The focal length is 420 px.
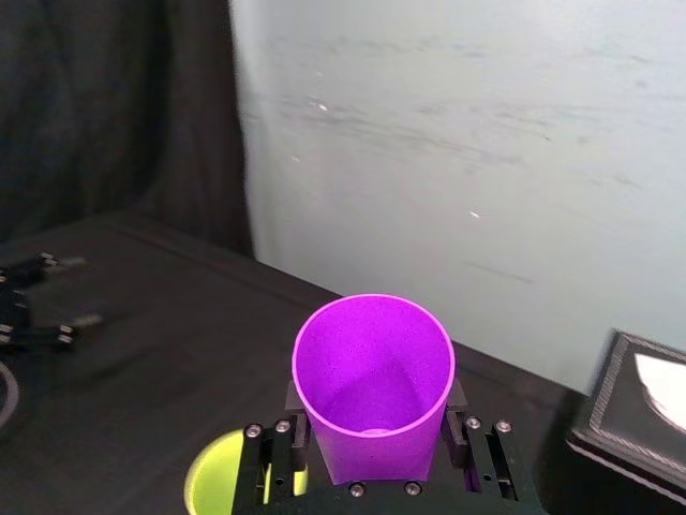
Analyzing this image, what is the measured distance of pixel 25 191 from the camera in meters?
0.70

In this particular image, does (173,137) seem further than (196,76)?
Yes

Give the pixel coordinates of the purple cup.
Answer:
(374, 383)

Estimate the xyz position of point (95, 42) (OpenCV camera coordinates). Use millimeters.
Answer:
(-410, -362, 681)

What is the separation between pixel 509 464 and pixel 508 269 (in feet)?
1.89

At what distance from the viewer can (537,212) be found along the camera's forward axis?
24.18 inches

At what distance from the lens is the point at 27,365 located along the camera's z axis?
0.45m

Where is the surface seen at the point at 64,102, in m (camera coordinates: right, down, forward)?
(-0.464, -0.266, 0.687)

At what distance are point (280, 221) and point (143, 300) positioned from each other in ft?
1.58

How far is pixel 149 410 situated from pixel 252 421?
0.10 m

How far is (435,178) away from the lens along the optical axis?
0.70 m

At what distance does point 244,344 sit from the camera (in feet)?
1.55

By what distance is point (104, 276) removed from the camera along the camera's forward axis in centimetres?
61.0

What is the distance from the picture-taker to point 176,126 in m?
0.83

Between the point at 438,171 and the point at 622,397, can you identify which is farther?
the point at 438,171

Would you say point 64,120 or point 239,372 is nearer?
point 239,372

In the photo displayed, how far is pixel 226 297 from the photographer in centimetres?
55.7

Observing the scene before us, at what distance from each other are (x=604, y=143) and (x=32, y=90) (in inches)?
32.77

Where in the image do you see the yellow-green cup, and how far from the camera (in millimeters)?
[224,484], 250 millimeters
